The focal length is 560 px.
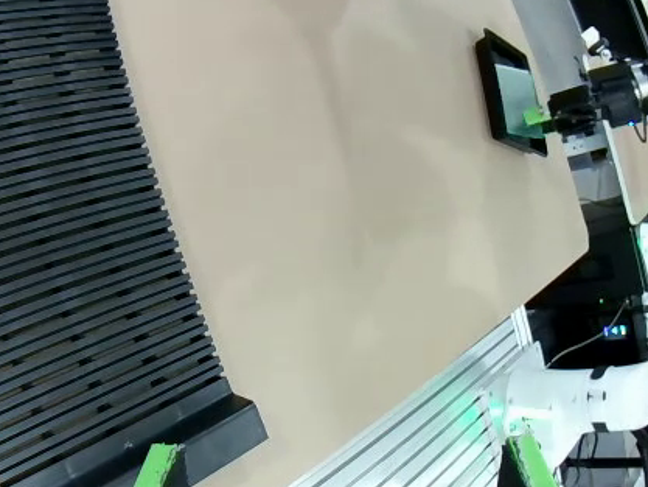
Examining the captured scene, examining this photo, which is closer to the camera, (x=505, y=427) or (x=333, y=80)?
(x=333, y=80)

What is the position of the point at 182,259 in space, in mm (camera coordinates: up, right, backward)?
(-10, -100, -391)

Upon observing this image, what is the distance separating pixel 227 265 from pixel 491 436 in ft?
2.217

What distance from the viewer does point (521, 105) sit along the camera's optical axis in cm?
87.2

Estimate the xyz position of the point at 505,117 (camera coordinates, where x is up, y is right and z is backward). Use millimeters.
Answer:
(197, 276, -824)

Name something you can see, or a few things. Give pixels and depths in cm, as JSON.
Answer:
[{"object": "tray", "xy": [507, 95], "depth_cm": 84.5}]

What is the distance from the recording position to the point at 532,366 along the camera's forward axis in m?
0.990

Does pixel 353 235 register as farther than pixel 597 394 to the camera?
No

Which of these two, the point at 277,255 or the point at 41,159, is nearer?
the point at 41,159

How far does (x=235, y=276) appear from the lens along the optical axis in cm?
44.7

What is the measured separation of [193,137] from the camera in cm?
44.5

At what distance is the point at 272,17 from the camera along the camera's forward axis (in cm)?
53.4

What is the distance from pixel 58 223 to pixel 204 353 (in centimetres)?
13.5

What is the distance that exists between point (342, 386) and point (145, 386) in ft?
0.676

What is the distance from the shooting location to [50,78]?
345 millimetres

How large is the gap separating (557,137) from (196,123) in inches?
30.79

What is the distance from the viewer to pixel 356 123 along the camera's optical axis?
1.931 ft

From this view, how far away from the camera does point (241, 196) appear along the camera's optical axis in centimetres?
46.7
